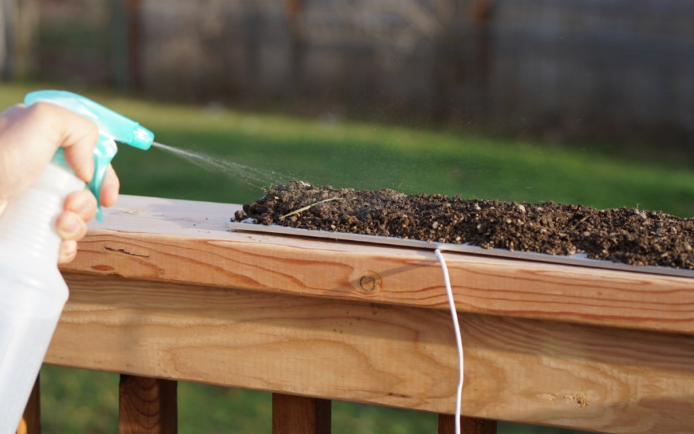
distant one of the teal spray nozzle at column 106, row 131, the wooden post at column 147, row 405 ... wooden post
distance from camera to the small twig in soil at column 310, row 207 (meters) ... 0.862
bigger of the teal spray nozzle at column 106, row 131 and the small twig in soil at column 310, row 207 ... teal spray nozzle
